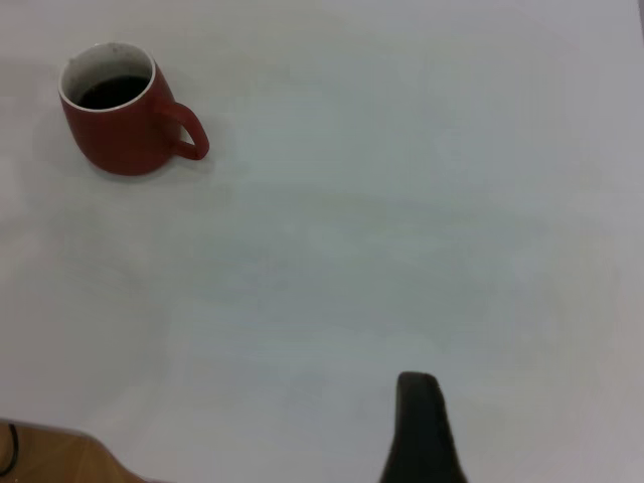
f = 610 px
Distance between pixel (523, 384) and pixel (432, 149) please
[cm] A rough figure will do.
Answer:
Approximately 23 centimetres.
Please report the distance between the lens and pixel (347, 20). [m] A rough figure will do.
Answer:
Maybe 0.67 metres.
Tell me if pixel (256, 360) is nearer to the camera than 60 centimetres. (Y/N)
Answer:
Y
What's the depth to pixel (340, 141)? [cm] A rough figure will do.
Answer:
It's 59 centimetres away.
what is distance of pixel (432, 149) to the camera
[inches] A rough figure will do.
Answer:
Maybe 23 inches.
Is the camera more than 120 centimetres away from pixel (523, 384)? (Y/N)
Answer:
N
